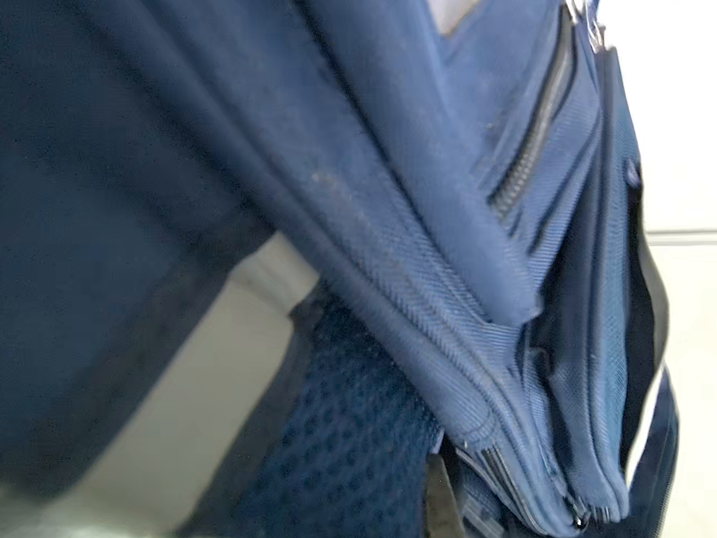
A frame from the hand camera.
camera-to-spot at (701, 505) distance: 0.468 meters
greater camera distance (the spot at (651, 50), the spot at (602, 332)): the spot at (651, 50)
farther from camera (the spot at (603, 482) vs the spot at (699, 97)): the spot at (699, 97)
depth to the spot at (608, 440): 0.124 meters
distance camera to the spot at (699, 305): 0.556 meters
